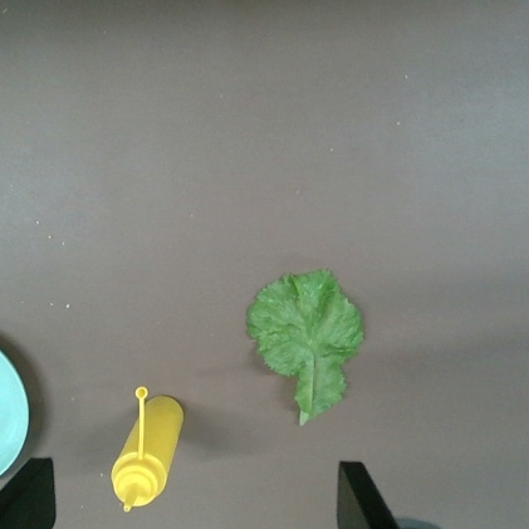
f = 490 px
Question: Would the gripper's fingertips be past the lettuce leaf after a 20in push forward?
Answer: Yes

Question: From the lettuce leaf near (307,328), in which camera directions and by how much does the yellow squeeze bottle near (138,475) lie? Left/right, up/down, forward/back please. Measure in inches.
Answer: Left: 6.2in / down: 4.5in / back: 4.5in

